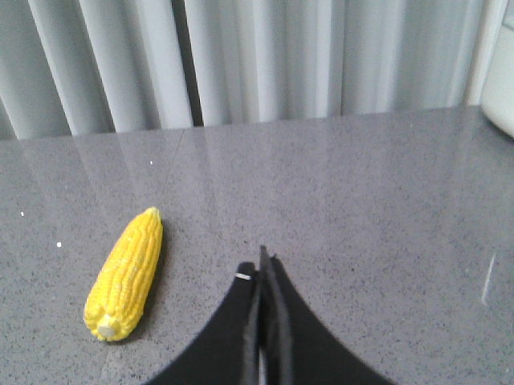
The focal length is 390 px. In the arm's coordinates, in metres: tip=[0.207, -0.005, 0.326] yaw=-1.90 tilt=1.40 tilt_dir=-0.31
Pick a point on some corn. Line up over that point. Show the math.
Corn: at (115, 304)
Going straight down, the gripper lands: below the image
Gap right in the image ≈ -0.146 m
Gap up in the image ≈ 0.161 m
Image right, in the arm's axes = (cos(yaw), sin(yaw)) = (cos(-1.90), sin(-1.90)) = (-0.323, -0.946)
Image up, in the arm's axes = (-sin(yaw), cos(yaw)) = (0.946, -0.323)
Move = gap right * image right + gap up * image up = -0.146 * (-0.323, -0.946) + 0.161 * (0.946, -0.323) = (0.199, 0.086) m
New position = tip + move = (0.207, -0.005) + (0.199, 0.086) = (0.406, 0.081) m
Length of the move = sqrt(0.199^2 + 0.086^2) = 0.217 m
Lined up before the move (within 0.02 m)? 0.217 >= 0.02, so no
